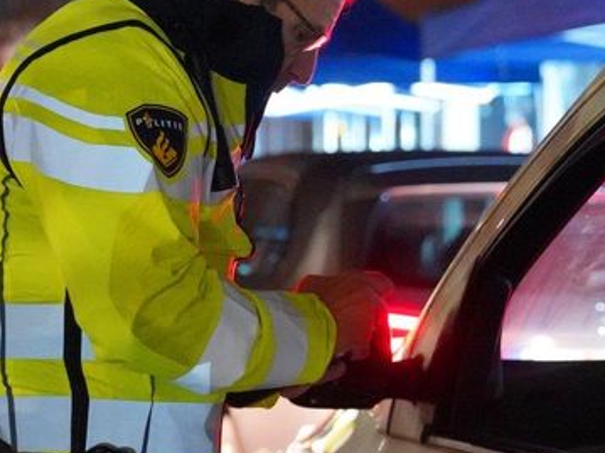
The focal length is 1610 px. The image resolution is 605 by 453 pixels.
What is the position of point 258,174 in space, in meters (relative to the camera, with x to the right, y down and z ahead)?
(-0.16, -0.20, 6.02)

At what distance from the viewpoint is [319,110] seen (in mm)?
20732

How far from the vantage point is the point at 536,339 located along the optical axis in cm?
307

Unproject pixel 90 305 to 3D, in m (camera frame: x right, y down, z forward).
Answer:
(-0.27, 0.10, 2.04)

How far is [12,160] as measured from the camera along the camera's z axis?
2.14 metres

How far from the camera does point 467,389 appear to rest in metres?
2.54

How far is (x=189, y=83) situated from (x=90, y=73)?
6.1 inches

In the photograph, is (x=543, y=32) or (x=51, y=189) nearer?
(x=51, y=189)

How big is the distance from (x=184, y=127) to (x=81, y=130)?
0.14 m

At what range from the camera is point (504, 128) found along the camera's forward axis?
1948 cm

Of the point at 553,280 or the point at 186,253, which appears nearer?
the point at 186,253

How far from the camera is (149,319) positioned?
6.67ft

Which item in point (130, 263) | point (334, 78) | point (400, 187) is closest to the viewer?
point (130, 263)

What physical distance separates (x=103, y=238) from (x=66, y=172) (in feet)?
0.35

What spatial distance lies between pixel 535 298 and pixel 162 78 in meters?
1.15

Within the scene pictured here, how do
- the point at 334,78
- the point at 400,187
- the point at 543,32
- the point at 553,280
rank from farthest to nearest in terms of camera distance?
the point at 334,78, the point at 543,32, the point at 400,187, the point at 553,280

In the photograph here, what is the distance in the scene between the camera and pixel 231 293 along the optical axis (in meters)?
2.15

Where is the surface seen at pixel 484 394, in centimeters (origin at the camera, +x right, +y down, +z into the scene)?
(29, 27, 257)

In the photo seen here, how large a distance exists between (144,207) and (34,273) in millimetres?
236

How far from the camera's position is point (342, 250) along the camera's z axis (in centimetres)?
517

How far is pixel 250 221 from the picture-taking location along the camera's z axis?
588cm

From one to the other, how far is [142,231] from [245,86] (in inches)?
14.5

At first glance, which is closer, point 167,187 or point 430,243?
point 167,187
